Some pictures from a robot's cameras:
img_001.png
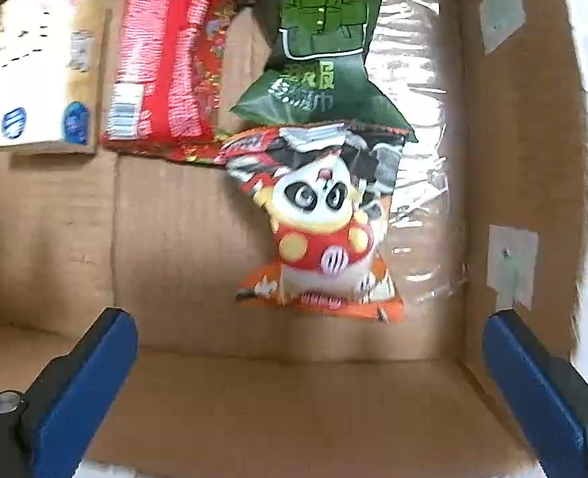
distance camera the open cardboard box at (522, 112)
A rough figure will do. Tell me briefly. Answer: Roughly 15cm from the viewpoint.
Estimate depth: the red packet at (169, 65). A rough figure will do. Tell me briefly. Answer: I'd say 20cm.
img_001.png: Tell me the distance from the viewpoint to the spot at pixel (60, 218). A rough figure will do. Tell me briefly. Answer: Estimated at 24cm.
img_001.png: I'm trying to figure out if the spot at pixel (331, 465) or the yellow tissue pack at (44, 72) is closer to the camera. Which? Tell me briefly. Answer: The spot at pixel (331, 465), by the look of it.
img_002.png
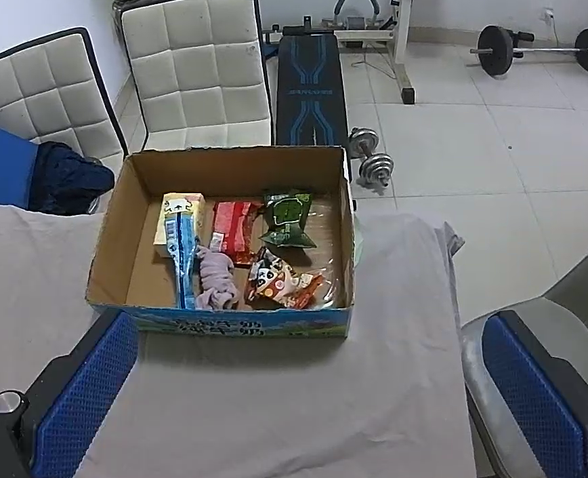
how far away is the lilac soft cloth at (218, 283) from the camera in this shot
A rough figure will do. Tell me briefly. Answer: Estimated at 57cm.
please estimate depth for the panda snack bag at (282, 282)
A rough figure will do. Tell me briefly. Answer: About 55cm.
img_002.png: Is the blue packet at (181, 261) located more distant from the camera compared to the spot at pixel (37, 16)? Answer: no
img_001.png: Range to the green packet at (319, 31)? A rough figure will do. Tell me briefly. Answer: I'd say 18cm.
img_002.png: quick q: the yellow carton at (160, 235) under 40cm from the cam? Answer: no
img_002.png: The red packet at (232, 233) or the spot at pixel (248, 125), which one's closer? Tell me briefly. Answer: Going with the red packet at (232, 233).
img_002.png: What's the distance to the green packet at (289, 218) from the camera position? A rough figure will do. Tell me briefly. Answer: 61cm or so.
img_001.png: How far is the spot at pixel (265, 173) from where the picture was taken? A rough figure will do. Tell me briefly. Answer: Looks like 18cm.
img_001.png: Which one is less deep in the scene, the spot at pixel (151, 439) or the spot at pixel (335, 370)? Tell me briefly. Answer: The spot at pixel (151, 439) is in front.
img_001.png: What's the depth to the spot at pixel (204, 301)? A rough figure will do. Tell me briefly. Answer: Close to 23cm.
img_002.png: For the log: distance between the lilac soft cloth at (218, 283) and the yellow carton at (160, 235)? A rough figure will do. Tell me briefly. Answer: Roughly 12cm in a straight line.
